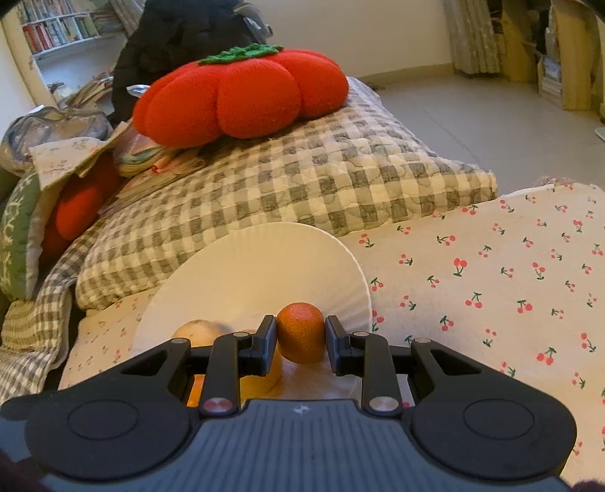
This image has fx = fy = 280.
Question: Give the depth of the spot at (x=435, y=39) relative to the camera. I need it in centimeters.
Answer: I'd say 142.6 cm.

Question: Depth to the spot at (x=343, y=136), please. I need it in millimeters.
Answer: 294 mm, roughly.

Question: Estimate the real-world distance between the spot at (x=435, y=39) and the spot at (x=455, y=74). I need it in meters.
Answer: Around 0.313 m.

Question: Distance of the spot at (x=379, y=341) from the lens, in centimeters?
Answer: 9.3 cm, roughly.

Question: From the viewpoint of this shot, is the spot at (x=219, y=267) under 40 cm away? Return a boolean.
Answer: True

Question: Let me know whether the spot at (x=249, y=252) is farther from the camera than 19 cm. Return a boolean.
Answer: True

